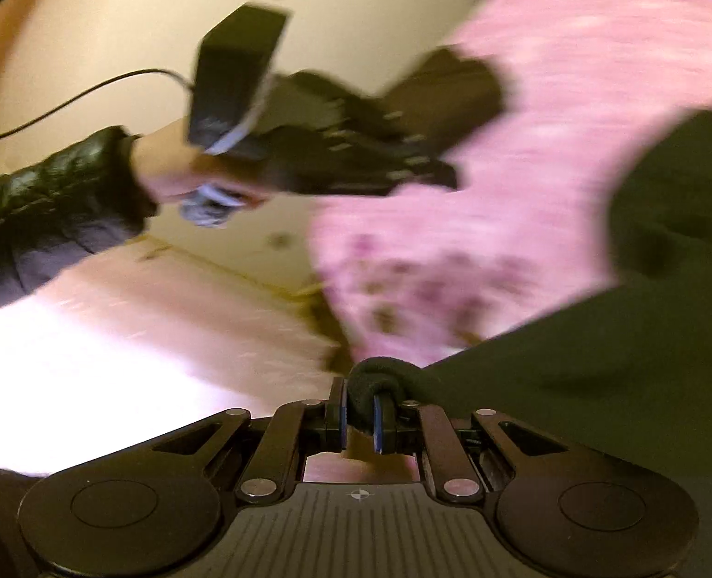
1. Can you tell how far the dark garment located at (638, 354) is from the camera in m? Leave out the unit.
0.176
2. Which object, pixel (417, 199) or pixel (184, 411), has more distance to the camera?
pixel (184, 411)
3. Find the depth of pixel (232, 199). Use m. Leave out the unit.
0.275
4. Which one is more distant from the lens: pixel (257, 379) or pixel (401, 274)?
pixel (257, 379)
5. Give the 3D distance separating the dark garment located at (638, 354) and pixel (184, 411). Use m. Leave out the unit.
1.131
